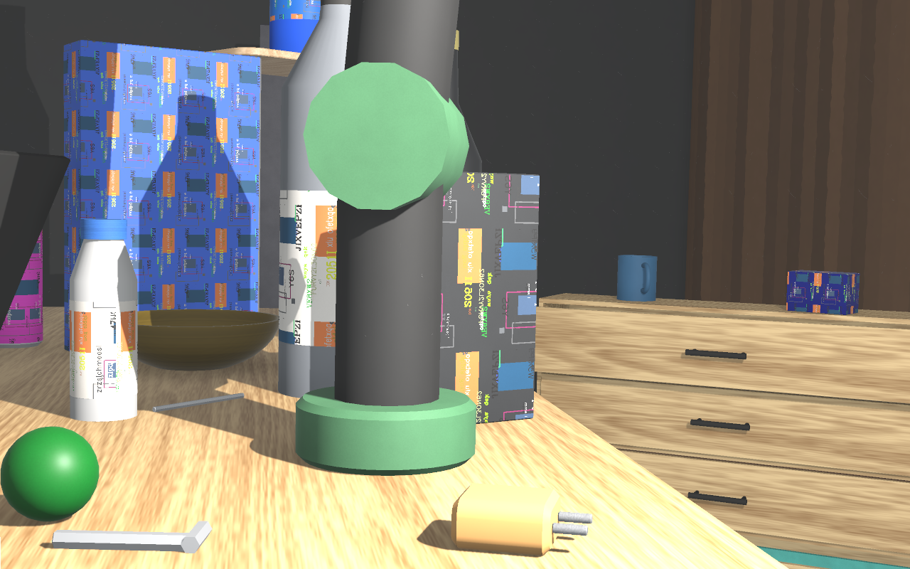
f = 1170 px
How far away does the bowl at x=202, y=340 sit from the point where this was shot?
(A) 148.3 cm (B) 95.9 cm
(B)

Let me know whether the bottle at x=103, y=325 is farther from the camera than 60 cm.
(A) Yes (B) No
(A)

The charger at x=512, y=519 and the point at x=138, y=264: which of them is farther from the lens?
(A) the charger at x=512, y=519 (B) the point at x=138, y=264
(B)

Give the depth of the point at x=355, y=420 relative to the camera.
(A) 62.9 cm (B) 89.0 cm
(A)

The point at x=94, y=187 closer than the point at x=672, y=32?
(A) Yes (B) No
(A)

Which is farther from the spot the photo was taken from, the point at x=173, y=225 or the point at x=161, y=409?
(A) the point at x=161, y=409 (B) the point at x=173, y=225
(B)

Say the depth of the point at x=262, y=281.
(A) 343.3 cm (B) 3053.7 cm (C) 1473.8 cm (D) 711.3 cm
(A)

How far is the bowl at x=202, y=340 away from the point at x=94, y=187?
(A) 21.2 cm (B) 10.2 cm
(A)

